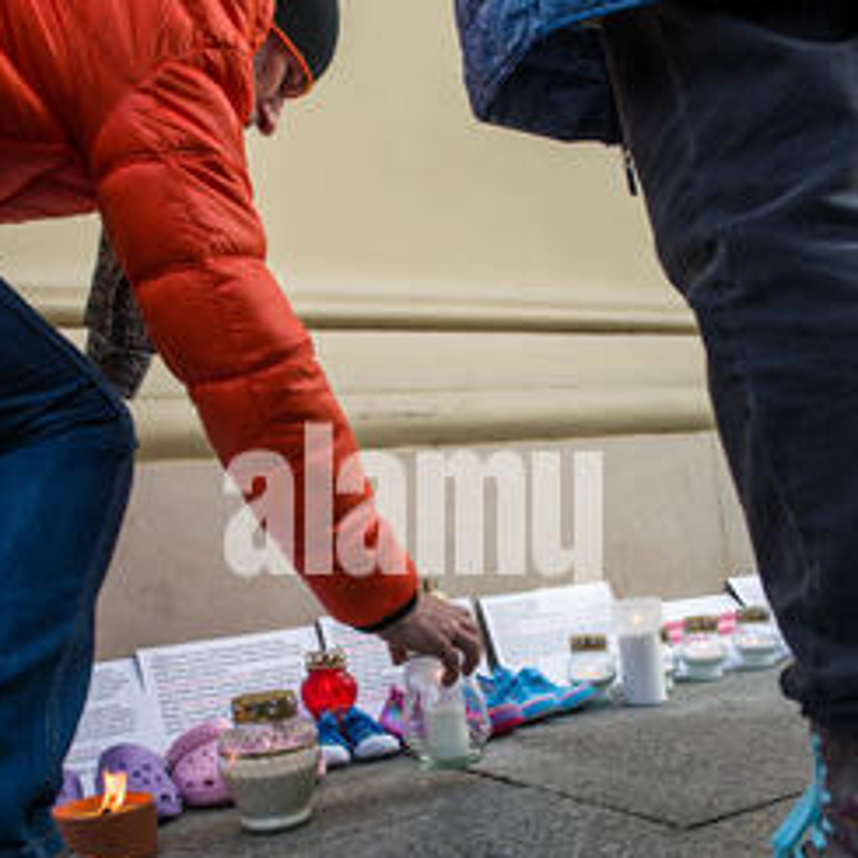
the jacket sleeve seen at column 236, row 320 distance from lens = 91.3 cm
closer: pixel column 239, row 274 or pixel column 789, row 386 = Pixel column 789, row 386
estimated 3D distance, pixel column 789, row 386 to the jacket sleeve seen at column 236, row 320 = 41.9 cm
range to pixel column 838, row 253 = 69.2 cm
